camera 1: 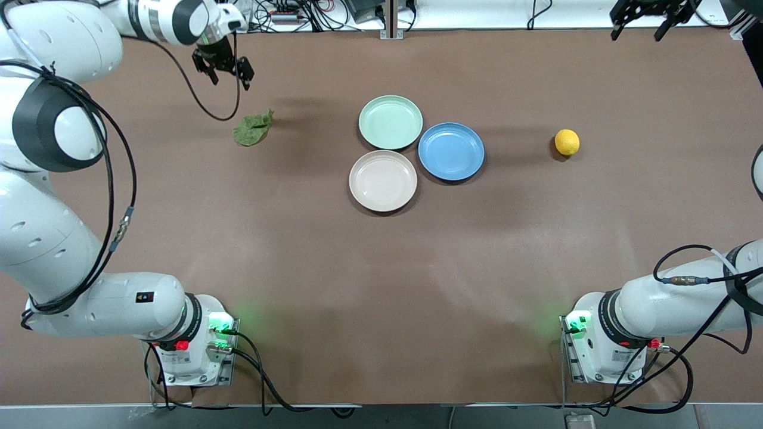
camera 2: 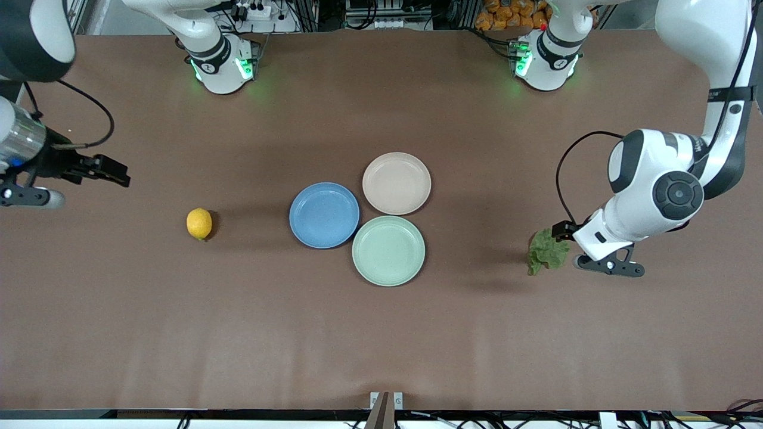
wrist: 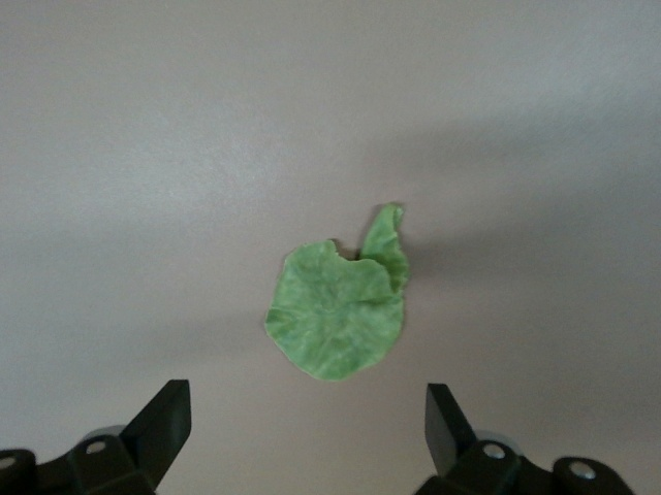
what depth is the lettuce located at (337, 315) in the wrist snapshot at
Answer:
Approximately 31.9 centimeters
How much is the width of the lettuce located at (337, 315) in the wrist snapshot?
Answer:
Approximately 12.3 centimeters
